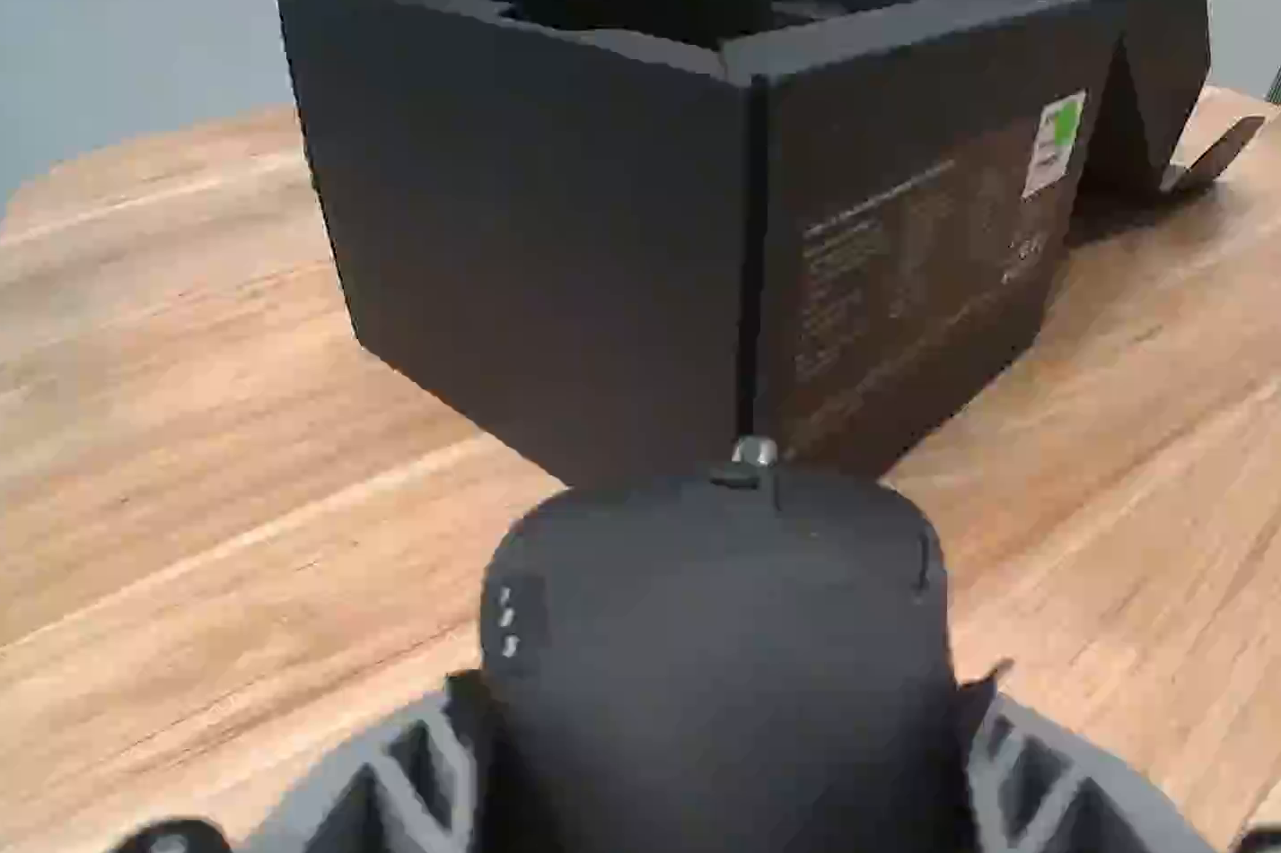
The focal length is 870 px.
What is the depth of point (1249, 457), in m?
0.332
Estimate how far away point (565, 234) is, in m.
0.237
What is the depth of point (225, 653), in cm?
24.3
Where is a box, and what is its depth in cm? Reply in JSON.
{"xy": [671, 187], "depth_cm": 20.1}
